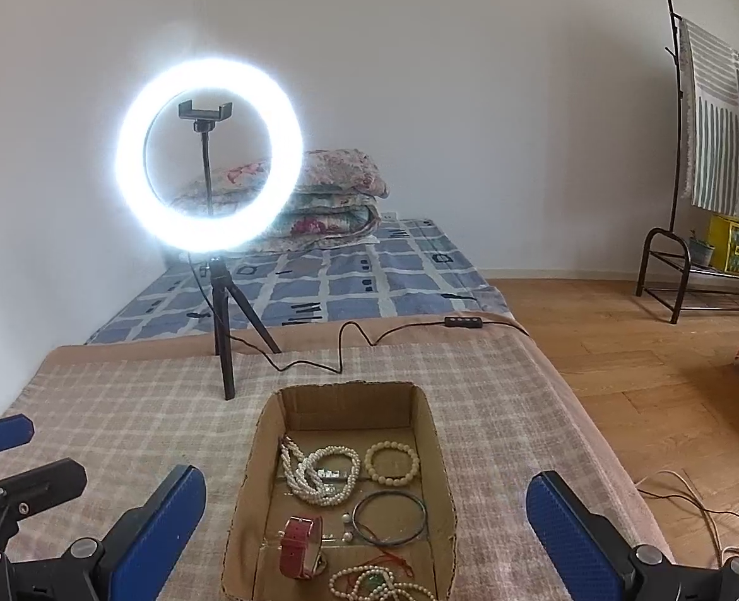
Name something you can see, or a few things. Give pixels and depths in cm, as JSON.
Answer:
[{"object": "cardboard box", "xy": [258, 452], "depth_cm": 34.8}]

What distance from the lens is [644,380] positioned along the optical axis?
1.022 m

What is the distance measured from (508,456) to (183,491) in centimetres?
38.3

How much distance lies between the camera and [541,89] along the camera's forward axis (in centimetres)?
150.5

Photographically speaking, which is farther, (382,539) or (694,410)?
(694,410)

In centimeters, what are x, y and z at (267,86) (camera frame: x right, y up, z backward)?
(-12.0, 26.4, -41.1)

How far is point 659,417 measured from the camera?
2.788 feet

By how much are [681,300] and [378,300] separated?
144.9cm

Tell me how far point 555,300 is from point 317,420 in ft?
4.954

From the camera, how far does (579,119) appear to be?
61.08 inches

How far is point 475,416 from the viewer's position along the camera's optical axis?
45.8 centimetres

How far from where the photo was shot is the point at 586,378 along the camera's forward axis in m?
1.070

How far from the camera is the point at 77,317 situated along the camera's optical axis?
0.755 meters

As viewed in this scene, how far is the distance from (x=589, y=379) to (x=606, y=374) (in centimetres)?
7.8

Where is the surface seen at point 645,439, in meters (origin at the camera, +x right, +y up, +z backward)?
(0.734, -0.335, -0.787)

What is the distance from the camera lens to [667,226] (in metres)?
1.736

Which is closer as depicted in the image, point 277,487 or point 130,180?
point 277,487

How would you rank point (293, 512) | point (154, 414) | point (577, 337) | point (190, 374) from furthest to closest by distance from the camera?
point (577, 337) > point (190, 374) > point (154, 414) > point (293, 512)
